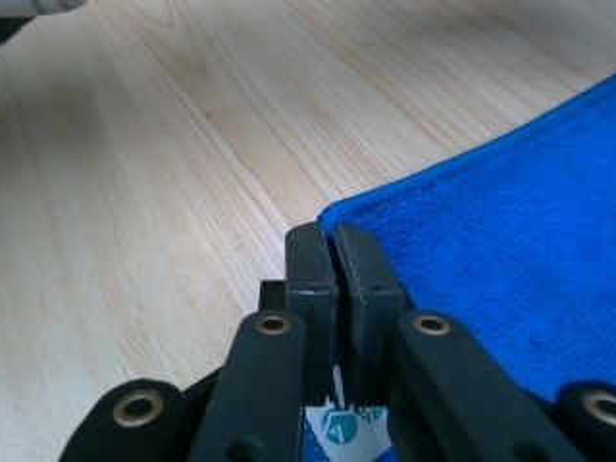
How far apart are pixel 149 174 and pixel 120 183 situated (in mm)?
12

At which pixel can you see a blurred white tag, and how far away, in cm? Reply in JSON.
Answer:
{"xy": [345, 424], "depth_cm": 8.8}

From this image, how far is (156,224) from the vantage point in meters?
0.150

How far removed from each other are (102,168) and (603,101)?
0.203 metres

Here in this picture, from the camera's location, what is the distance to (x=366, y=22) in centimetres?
20.3

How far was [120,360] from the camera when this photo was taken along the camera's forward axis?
12.6 centimetres

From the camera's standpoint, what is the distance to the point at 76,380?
0.124 m

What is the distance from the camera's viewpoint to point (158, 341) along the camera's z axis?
0.129m

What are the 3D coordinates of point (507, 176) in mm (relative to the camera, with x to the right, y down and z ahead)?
(73, -20, 156)

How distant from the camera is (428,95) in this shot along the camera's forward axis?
177mm

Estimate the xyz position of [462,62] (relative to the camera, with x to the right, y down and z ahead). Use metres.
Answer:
(0.068, -0.074, 0.187)

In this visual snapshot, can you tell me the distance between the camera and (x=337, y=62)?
0.621ft

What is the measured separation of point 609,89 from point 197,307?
0.604 ft

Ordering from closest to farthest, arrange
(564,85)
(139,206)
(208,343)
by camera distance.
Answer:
(208,343) → (139,206) → (564,85)

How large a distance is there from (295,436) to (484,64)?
7.31 inches

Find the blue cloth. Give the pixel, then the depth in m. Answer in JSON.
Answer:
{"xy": [576, 239], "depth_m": 0.141}

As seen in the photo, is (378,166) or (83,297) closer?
(83,297)

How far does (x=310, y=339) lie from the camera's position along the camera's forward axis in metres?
0.078

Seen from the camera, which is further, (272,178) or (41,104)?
(41,104)
